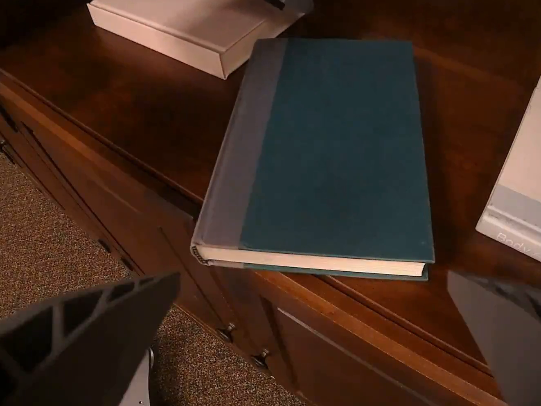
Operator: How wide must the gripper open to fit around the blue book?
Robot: about 160 mm
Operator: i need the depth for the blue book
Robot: about 306 mm
